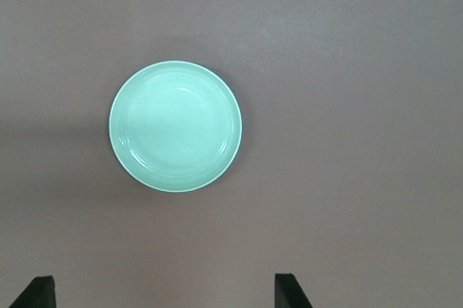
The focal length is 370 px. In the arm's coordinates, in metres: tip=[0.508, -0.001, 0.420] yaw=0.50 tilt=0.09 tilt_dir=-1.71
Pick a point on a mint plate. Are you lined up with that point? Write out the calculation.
Mint plate: at (176, 127)
Spot straight below the gripper: (194, 134)
Gap right in the picture ~ -0.028 m
Gap up in the picture ~ 0.012 m
Picture right, in the arm's axes = (cos(yaw), sin(yaw)) = (cos(0.50), sin(0.50)) = (0.878, 0.479)
Picture up, in the arm's axes = (-sin(yaw), cos(yaw)) = (-0.479, 0.878)
Move = gap right * picture right + gap up * picture up = -0.028 * (0.878, 0.479) + 0.012 * (-0.479, 0.878) = (-0.030, -0.003) m
Goal = tip + move = (0.508, -0.001) + (-0.030, -0.003) = (0.478, -0.004) m
Distance to move = sqrt((-0.030)**2 + (-0.003)**2) = 0.030 m
Lined up (within 0.02 m)? 0.030 >= 0.02, so no
